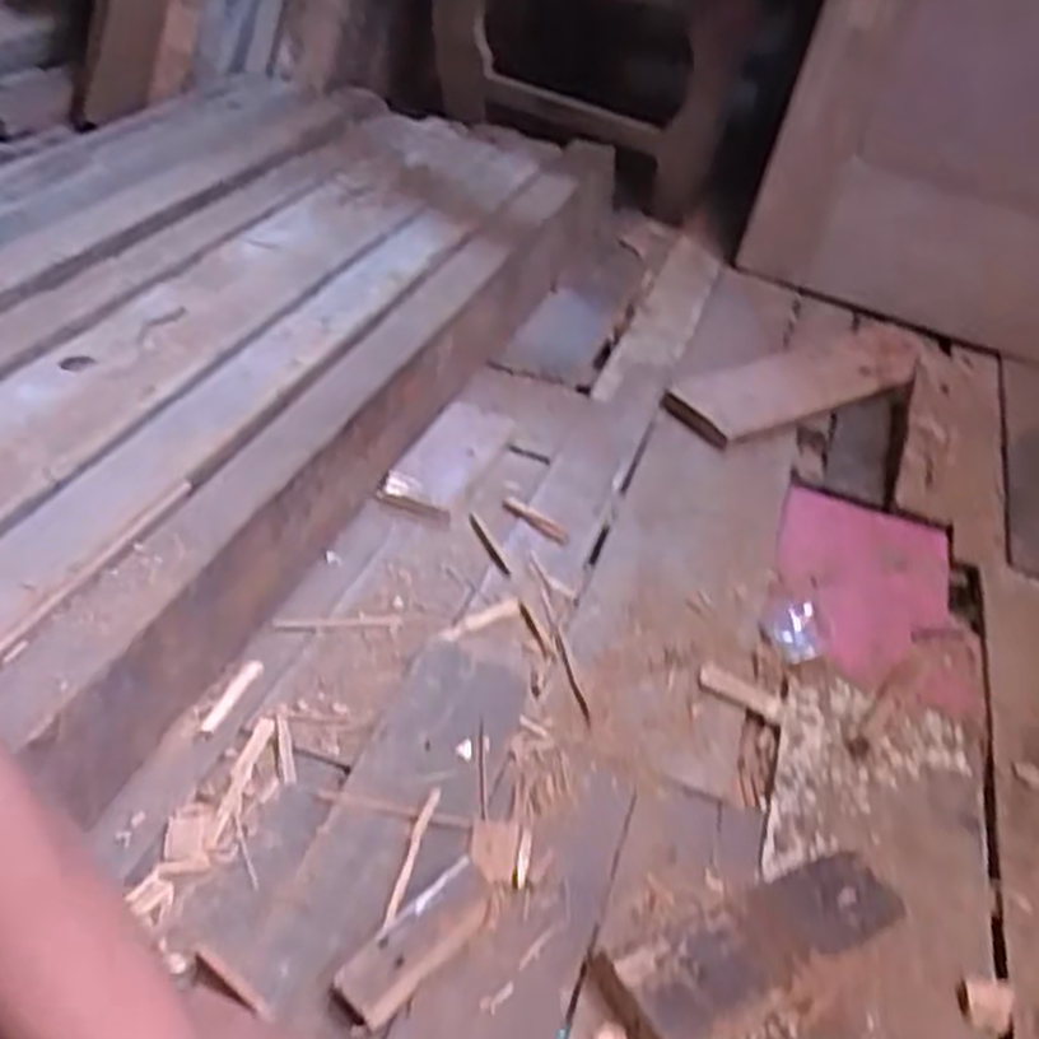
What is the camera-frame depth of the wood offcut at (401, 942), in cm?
67.0
